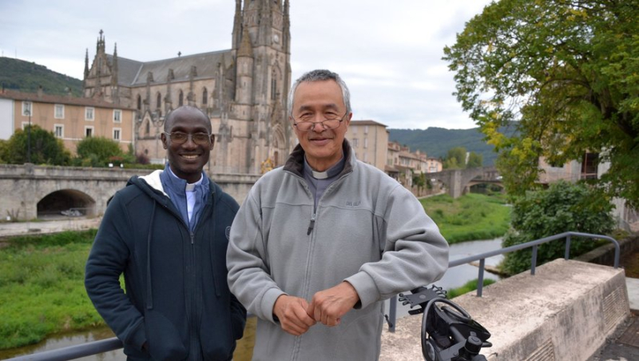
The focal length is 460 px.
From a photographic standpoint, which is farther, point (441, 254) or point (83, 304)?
point (83, 304)

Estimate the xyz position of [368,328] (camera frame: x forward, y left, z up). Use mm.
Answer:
(1941, -205, -617)

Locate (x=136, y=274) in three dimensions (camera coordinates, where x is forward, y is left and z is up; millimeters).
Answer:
(2031, 798, -412)

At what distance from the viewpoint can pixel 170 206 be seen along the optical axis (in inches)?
80.3

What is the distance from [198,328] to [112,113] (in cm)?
5122

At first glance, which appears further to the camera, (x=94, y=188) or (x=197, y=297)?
(x=94, y=188)

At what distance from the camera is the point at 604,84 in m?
7.26

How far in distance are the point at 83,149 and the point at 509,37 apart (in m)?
40.6

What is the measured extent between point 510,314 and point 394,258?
3.51 m

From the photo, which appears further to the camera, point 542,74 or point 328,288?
point 542,74

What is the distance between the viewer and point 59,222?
26.8m

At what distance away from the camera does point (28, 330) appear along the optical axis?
45.1 ft

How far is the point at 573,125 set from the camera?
8.68 metres

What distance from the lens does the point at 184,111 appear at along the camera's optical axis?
2.27 meters

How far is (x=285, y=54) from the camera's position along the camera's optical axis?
177 ft

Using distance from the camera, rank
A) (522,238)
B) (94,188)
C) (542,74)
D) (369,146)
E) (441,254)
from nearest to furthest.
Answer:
1. (441,254)
2. (542,74)
3. (522,238)
4. (94,188)
5. (369,146)

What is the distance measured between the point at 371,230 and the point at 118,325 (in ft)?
3.59

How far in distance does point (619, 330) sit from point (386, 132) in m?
63.4

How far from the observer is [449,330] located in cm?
171

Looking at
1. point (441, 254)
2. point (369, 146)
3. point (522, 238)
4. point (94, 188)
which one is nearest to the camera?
point (441, 254)

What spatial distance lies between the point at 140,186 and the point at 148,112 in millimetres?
55881

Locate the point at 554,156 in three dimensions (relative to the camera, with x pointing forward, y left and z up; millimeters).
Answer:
(9852, -4987, 508)

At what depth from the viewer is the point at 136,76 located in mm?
63688
